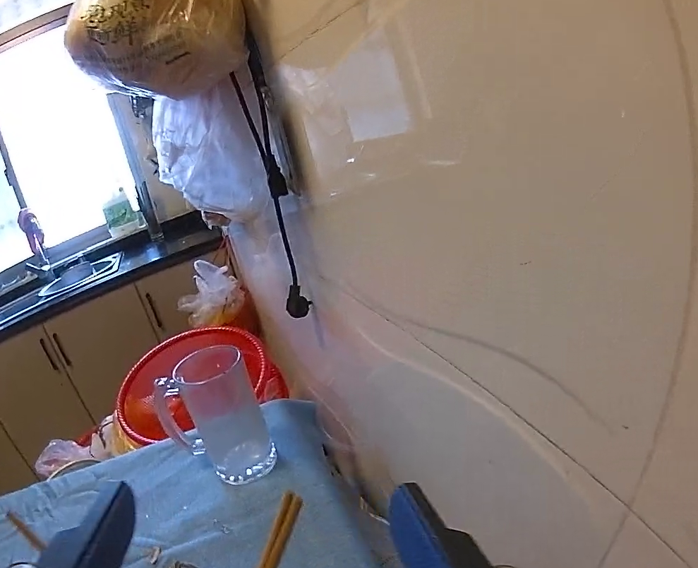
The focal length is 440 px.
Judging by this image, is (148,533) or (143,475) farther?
(143,475)

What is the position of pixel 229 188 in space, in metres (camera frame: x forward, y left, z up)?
(0.633, 0.175, 0.150)

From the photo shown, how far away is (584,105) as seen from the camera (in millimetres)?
168

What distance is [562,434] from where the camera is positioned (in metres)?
0.25

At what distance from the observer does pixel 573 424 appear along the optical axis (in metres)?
0.24

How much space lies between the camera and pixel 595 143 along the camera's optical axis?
0.17 m

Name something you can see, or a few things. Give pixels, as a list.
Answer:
- glass mug [224,415]

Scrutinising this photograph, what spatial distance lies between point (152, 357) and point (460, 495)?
0.76 meters

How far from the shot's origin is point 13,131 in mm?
1498

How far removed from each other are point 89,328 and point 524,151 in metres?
1.48

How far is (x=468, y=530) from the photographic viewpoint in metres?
0.40

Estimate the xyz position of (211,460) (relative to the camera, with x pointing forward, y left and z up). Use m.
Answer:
(0.478, 0.166, -0.215)

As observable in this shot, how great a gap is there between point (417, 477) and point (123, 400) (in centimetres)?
63.4

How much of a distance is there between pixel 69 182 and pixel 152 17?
1671 mm

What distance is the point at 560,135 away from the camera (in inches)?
7.43

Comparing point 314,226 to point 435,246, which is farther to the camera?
point 314,226

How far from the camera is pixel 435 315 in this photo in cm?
36.4

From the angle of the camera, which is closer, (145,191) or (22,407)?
(22,407)
